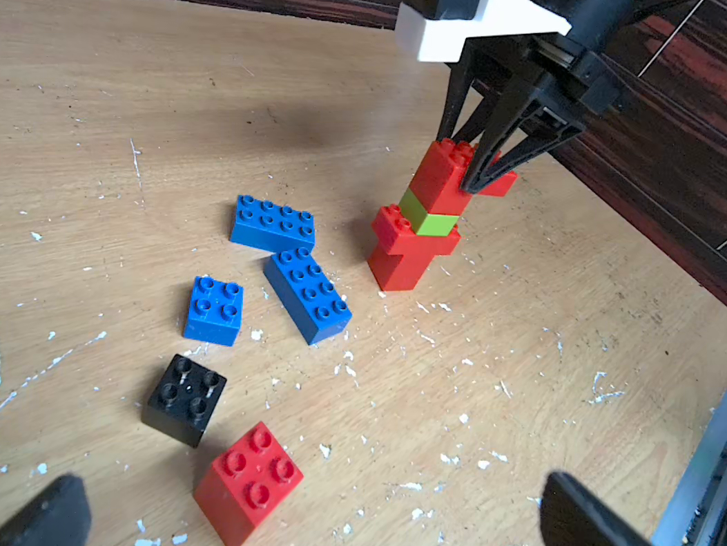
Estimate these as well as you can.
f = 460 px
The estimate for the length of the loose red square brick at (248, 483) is 4.7 cm.
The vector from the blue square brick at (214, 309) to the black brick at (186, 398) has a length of 5.6 cm.
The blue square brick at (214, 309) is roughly 3.2 cm across.
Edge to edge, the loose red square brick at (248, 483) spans 3.2 cm.
